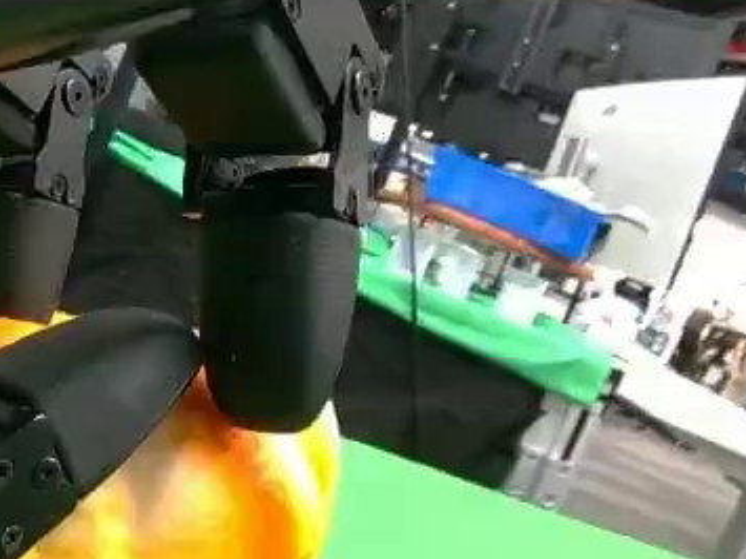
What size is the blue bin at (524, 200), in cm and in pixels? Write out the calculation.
Actual size ≈ 23.8 cm
Edges: (429, 169), (595, 239)
Apparent size = √((595 - 429)² + (239 - 169)²) = 180 px
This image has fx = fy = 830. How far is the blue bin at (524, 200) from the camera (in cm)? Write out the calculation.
Depth = focal length × actual size / apparent size = 830 × 23.8 / 180 = 109.7 cm
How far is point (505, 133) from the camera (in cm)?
243.5
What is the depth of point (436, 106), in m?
2.533
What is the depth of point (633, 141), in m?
1.511
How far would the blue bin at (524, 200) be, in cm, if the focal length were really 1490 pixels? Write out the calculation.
Depth = focal length × actual size / apparent size = 1490 × 23.8 / 180 = 197.0 cm
